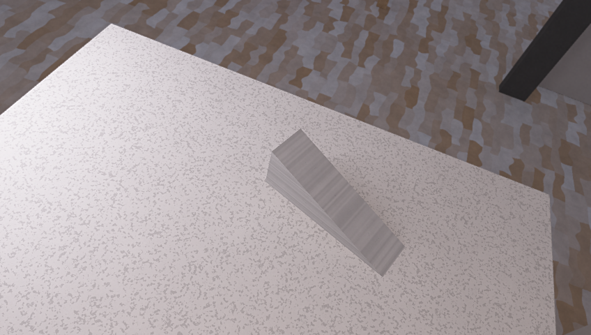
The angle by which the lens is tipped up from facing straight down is 38°.
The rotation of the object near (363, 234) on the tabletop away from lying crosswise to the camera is 40°.
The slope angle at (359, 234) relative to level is 18°.
